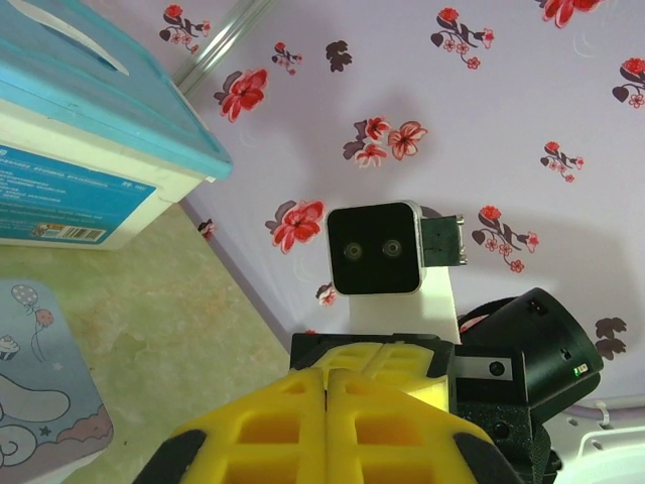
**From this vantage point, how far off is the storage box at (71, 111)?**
approximately 267 mm

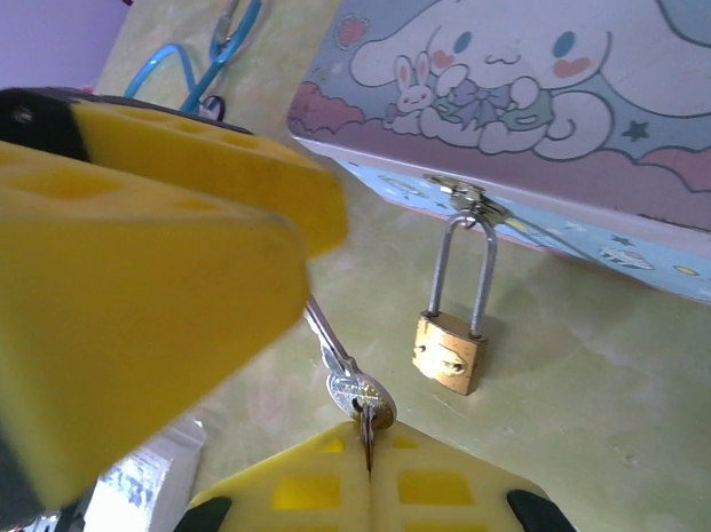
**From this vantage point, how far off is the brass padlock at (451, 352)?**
approximately 178 mm

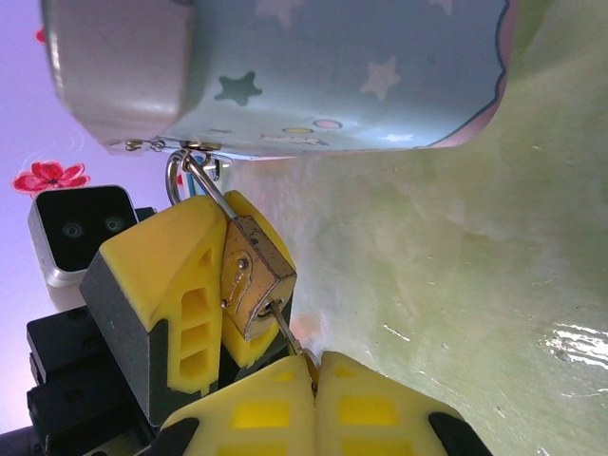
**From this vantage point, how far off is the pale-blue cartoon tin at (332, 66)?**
approximately 62 mm

